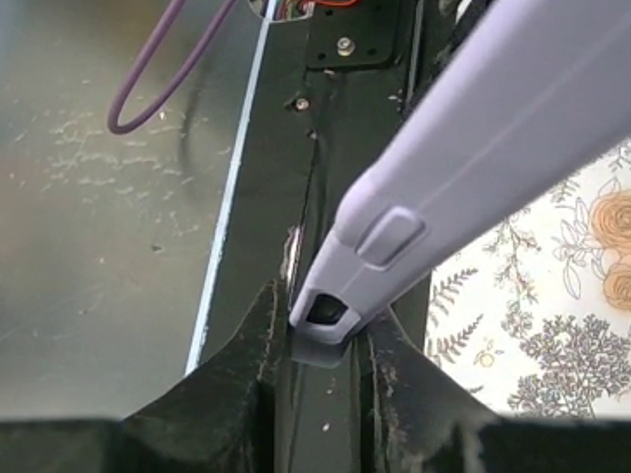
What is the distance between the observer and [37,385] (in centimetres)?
51.2

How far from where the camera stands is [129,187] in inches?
21.56

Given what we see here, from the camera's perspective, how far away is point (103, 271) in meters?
0.527

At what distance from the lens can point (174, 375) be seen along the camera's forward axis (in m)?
0.471

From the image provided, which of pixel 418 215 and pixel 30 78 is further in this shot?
pixel 30 78

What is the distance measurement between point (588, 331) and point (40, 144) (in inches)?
18.76

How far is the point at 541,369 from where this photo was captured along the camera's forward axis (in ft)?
1.270

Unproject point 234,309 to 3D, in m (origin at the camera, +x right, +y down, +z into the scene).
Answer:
(-0.055, 0.050, 0.471)

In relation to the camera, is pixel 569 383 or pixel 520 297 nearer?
pixel 569 383

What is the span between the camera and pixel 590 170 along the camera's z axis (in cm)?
41.6

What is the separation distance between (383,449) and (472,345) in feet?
1.167

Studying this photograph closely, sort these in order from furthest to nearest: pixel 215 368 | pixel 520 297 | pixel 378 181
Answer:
1. pixel 520 297
2. pixel 215 368
3. pixel 378 181

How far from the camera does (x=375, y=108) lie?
1.599 ft

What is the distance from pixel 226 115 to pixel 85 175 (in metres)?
0.134

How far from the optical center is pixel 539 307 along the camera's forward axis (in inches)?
15.72

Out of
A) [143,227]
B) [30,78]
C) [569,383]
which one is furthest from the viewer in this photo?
[30,78]

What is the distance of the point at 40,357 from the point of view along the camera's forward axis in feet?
1.706

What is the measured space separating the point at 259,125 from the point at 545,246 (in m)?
0.231

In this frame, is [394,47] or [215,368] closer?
[215,368]

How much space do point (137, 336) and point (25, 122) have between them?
0.853 feet

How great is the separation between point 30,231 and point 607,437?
0.594 meters

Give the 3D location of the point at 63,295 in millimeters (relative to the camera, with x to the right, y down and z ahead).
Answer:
(-197, 46, 533)

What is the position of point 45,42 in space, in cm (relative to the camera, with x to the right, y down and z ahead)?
(-26.2, -18.8, 65.4)
